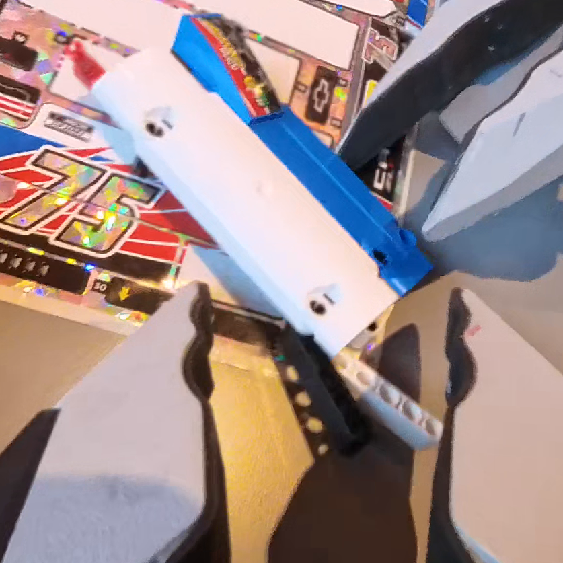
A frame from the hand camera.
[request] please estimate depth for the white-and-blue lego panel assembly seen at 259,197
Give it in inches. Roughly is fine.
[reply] Seen from the camera, the white-and-blue lego panel assembly seen at 259,197 lies at a depth of 6 in.
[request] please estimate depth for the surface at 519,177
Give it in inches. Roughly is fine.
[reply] Seen from the camera, the surface at 519,177 lies at a depth of 5 in.
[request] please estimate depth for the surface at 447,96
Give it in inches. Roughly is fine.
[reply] Seen from the camera, the surface at 447,96 lies at a depth of 7 in.
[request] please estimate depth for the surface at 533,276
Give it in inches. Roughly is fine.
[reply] Seen from the camera, the surface at 533,276 lies at a depth of 7 in.
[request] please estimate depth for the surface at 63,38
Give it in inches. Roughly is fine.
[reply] Seen from the camera, the surface at 63,38 lies at a depth of 7 in.
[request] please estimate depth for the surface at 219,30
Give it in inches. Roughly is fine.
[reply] Seen from the camera, the surface at 219,30 lies at a depth of 7 in.
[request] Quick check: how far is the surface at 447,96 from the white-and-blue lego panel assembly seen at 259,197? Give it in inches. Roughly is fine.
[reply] The direct distance between the surface at 447,96 and the white-and-blue lego panel assembly seen at 259,197 works out to 3 in.
